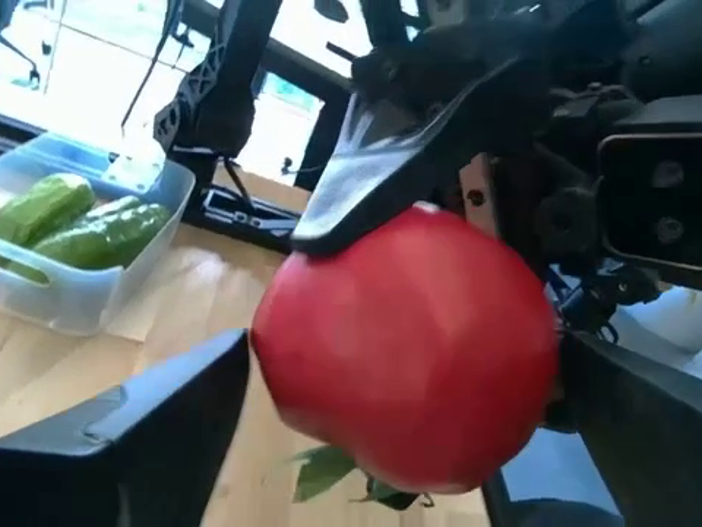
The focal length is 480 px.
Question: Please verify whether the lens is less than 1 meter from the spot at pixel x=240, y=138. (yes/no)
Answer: Yes

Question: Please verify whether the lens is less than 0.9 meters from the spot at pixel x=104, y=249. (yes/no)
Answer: Yes

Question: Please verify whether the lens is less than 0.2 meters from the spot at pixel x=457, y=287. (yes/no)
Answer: Yes

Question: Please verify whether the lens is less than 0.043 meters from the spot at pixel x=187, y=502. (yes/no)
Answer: No

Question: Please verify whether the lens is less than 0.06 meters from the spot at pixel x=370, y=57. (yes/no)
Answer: No

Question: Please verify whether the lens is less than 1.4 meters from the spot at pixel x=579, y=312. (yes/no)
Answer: Yes

